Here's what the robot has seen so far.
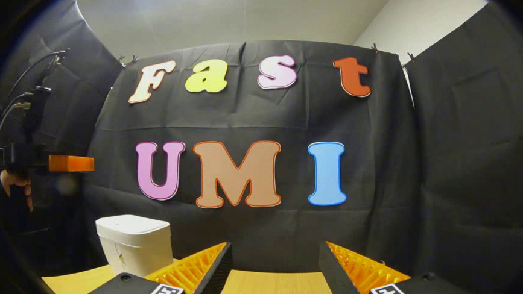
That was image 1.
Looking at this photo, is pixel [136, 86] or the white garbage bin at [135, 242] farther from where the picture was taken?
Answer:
Pixel [136, 86]
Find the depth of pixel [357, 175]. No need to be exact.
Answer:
~75 cm
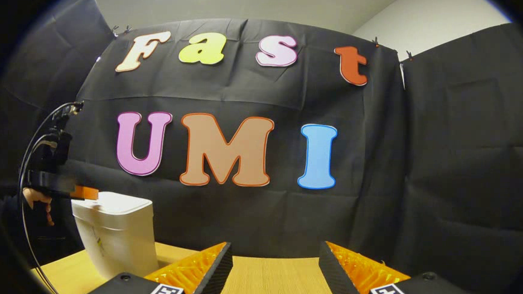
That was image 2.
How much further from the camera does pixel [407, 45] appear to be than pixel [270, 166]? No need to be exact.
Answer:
~31 cm
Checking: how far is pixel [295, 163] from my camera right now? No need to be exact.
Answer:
~77 cm
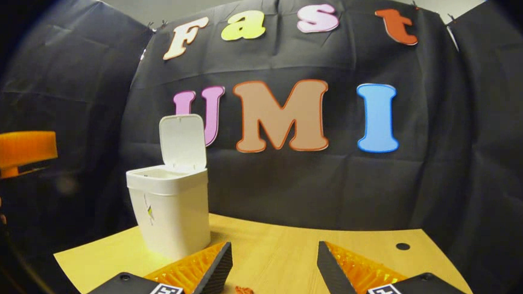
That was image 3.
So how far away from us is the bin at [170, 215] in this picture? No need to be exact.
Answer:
~43 cm
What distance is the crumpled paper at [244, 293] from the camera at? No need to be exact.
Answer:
~30 cm
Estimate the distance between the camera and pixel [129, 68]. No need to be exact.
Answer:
~102 cm
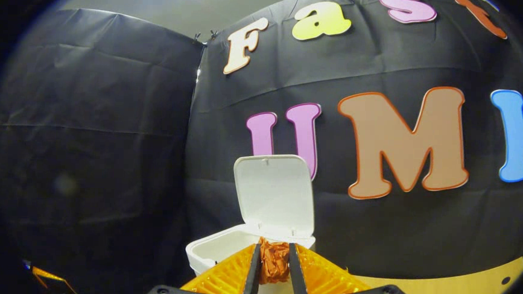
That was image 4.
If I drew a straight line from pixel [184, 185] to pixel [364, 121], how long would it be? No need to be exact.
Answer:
~96 cm
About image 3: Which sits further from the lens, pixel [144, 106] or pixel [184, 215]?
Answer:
Pixel [144, 106]
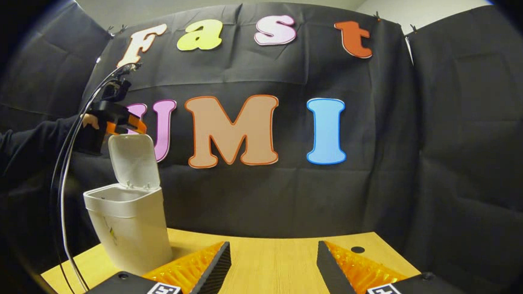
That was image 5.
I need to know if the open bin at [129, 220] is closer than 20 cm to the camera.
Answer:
No
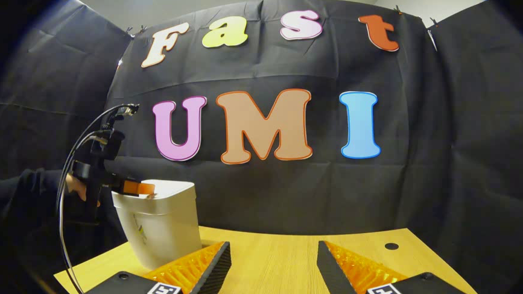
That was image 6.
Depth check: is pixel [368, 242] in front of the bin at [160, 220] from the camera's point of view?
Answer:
No
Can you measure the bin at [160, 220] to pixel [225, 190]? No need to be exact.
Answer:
~40 cm
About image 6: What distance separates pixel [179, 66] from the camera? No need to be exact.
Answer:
~86 cm
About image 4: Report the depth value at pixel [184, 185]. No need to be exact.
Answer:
~104 cm
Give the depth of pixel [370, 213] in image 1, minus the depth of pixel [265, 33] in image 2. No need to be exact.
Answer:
-21 cm
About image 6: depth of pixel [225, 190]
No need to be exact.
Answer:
~79 cm
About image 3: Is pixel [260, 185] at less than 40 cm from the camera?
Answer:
No
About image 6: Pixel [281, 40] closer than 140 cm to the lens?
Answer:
Yes
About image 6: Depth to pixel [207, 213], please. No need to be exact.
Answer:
~80 cm
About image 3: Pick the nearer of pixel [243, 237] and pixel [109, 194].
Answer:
Pixel [243, 237]
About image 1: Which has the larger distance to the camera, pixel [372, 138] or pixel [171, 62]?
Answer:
Pixel [171, 62]
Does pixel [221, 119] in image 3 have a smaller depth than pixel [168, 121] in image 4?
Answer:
Yes
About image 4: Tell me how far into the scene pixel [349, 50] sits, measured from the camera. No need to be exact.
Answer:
~53 cm
